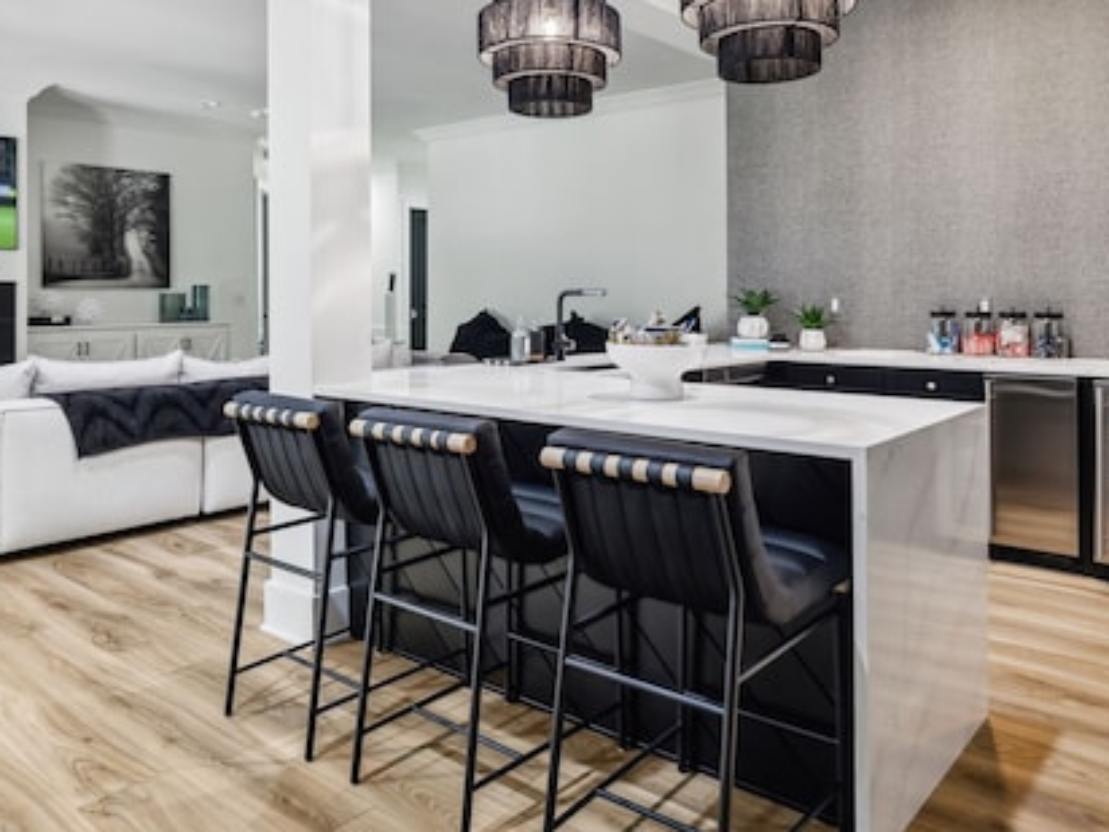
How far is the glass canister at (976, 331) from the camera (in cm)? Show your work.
Edges: (979, 302), (979, 355)
True size: about 26.3 cm
Size in pixels = 355 - 302 = 53 px
Focal length: about 930 px
Distance from the camera = focal length * true size / size in pixels = 930 * 26.3 / 53 = 461.5 cm
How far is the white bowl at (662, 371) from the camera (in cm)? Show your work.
Edges: (608, 356), (704, 356)
True size: about 26.9 cm
Size in pixels = 704 - 608 = 96 px
Distance from the camera = focal length * true size / size in pixels = 930 * 26.9 / 96 = 260.6 cm
